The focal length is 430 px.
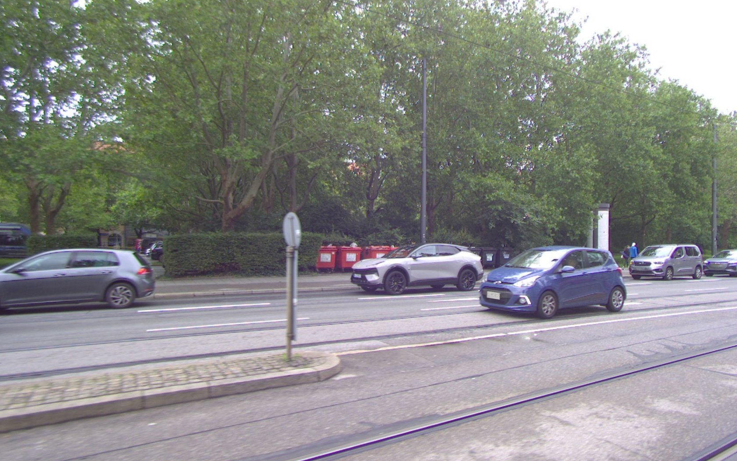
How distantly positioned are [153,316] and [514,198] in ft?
81.6

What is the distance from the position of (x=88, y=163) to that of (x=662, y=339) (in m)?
16.2

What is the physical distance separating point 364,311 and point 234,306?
3126 millimetres

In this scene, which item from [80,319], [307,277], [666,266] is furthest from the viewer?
[666,266]

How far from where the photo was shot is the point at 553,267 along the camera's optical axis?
925cm

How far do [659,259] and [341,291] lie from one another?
57.6 ft

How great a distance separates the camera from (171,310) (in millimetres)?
9310

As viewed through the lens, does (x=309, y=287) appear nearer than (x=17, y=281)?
No

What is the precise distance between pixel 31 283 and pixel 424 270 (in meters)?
10.6

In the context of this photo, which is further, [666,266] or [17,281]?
[666,266]

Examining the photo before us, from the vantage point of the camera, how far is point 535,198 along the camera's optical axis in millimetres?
27784

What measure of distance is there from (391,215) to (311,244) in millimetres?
10982

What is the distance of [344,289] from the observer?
14.5 m

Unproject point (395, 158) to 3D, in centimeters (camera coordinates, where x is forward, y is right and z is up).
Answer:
(2285, 145, 368)

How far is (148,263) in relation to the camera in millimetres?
10937

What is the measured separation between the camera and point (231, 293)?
1338 cm

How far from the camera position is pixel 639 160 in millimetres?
31394

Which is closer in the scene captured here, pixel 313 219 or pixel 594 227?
pixel 313 219

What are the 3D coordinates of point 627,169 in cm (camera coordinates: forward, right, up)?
(3240, 1963, 446)

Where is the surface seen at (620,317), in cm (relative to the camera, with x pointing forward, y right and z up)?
(846, 501, -167)

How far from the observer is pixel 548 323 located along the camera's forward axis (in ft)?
25.4

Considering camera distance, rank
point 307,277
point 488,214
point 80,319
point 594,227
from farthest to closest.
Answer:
point 594,227 → point 488,214 → point 307,277 → point 80,319

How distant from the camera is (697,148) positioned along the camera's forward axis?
36473 millimetres
